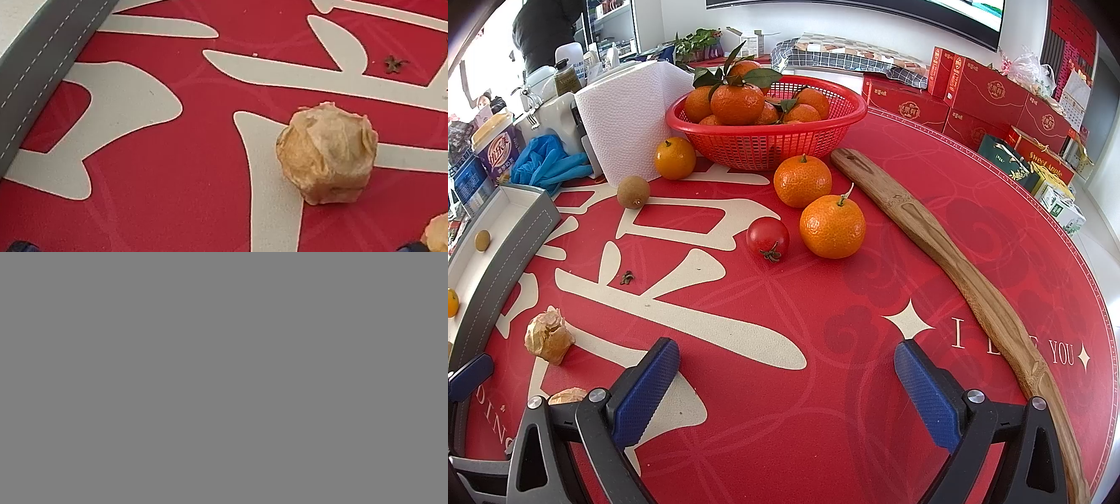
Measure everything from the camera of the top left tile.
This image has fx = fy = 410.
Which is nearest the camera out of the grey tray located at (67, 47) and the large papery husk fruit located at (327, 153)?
the large papery husk fruit
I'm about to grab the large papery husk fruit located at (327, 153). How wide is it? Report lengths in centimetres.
2.9 cm
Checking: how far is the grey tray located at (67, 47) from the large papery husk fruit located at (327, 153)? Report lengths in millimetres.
103 mm
